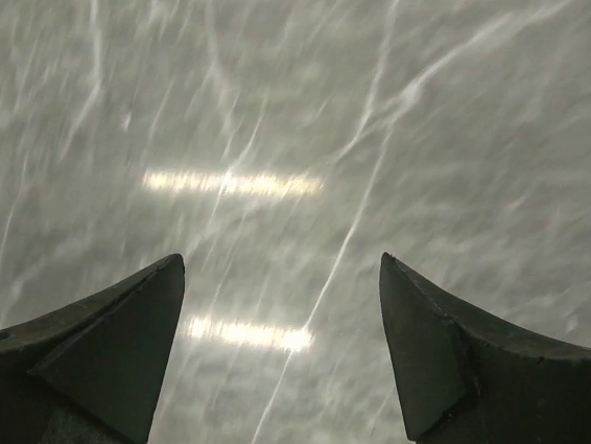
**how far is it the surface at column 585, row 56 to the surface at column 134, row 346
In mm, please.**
around 311 mm

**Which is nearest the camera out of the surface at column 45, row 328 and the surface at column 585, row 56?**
the surface at column 45, row 328

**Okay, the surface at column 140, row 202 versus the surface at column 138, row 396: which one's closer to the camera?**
the surface at column 138, row 396

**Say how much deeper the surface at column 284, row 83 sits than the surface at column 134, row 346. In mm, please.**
around 207 mm

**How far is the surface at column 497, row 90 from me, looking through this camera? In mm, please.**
around 275 mm

